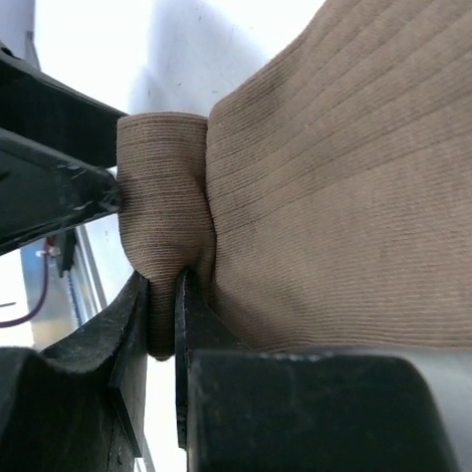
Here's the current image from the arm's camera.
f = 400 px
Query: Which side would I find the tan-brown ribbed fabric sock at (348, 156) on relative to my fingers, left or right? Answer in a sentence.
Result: That's right.
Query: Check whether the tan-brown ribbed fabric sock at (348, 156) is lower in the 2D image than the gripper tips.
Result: No.
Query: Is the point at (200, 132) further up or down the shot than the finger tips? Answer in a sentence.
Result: In the shot, the point at (200, 132) appears further up.
